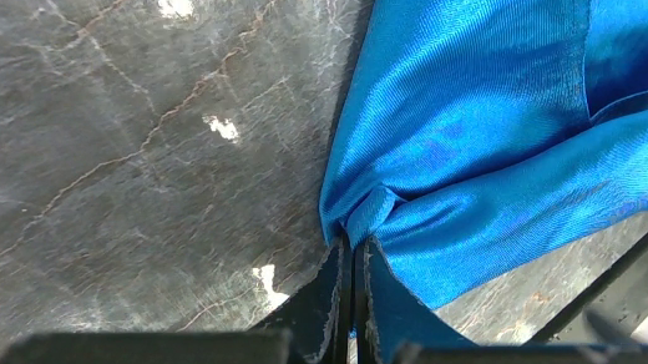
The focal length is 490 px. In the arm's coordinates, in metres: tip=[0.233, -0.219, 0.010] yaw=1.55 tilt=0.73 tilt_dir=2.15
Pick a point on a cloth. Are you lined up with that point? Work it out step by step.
Cloth: at (550, 67)
Where the gripper would land if lowered straight down: (343, 237)
Gap right in the picture ≈ 0.085 m
Gap up in the picture ≈ 0.042 m
Picture right, in the arm's axes = (cos(yaw), sin(yaw)) = (cos(1.55), sin(1.55)) = (0.021, 1.000)
Picture up, in the arm's axes = (-sin(yaw), cos(yaw)) = (-1.000, 0.021)
Move = gap right × picture right + gap up × picture up = 0.085 × (0.021, 1.000) + 0.042 × (-1.000, 0.021) = (-0.040, 0.086) m
New position = tip + move = (0.233, -0.219) + (-0.040, 0.086) = (0.193, -0.133) m
Length of the move = √((-0.040)² + 0.086²) = 0.095 m
Lined up (within 0.02 m)? 0.095 ≥ 0.02, so no
